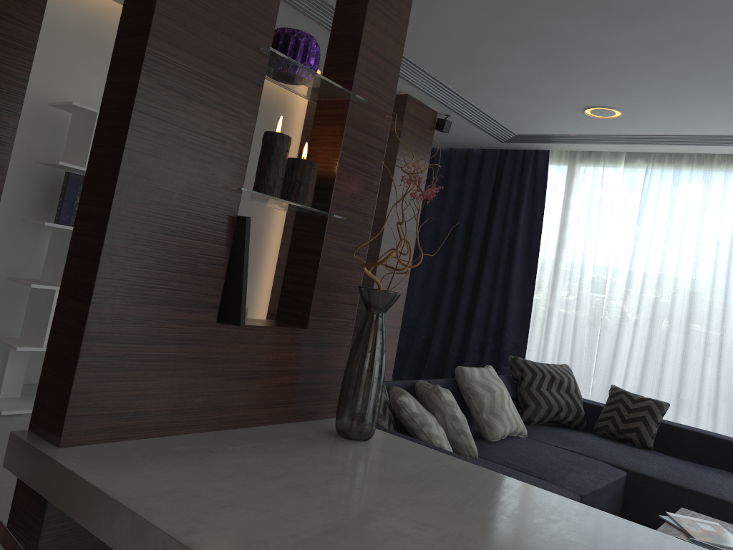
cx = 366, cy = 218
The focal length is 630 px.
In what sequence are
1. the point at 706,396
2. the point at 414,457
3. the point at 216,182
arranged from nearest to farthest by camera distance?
the point at 216,182, the point at 414,457, the point at 706,396

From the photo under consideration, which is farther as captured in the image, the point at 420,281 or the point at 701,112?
the point at 420,281

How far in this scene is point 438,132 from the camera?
586 centimetres

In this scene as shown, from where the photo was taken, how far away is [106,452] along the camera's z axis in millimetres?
1051

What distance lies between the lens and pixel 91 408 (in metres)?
1.07

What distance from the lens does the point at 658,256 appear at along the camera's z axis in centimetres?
520

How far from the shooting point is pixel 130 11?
1.15 meters

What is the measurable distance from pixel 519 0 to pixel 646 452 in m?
2.93

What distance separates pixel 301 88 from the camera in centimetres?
152

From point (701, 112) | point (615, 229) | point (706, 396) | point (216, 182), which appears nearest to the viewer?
point (216, 182)

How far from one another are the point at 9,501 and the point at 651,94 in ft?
13.1

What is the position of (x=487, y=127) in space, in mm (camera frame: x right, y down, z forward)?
(1033, -776, 5414)

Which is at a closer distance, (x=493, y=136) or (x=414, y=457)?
(x=414, y=457)

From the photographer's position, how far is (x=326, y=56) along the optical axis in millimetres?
1609

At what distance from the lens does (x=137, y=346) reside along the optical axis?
3.71 feet

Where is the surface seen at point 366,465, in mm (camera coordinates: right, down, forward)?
(-1, 486, 1246)

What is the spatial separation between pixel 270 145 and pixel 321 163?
0.58 feet

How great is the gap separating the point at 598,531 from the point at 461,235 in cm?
511

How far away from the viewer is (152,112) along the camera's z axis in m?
1.11

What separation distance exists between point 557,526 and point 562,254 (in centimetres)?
475

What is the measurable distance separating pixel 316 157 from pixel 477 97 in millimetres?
3276

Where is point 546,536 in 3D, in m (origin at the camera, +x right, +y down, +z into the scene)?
(0.29, 0.52, 1.04)

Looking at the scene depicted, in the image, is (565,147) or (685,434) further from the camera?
(565,147)
